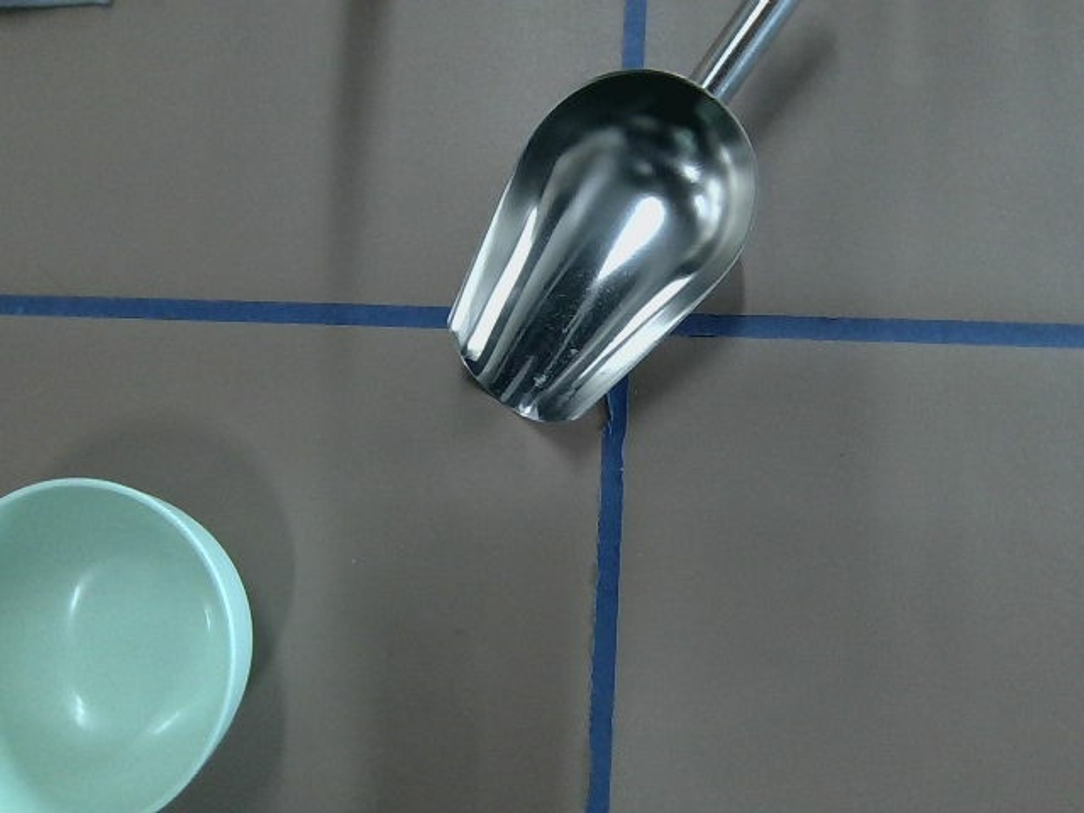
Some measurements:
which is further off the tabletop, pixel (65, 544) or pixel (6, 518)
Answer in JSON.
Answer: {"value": "pixel (6, 518)"}
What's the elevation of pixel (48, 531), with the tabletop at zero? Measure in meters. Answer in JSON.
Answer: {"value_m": 0.031}
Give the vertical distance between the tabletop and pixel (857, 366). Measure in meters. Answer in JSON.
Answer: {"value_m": 0.000}
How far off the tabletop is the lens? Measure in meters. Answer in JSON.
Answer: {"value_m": 0.342}
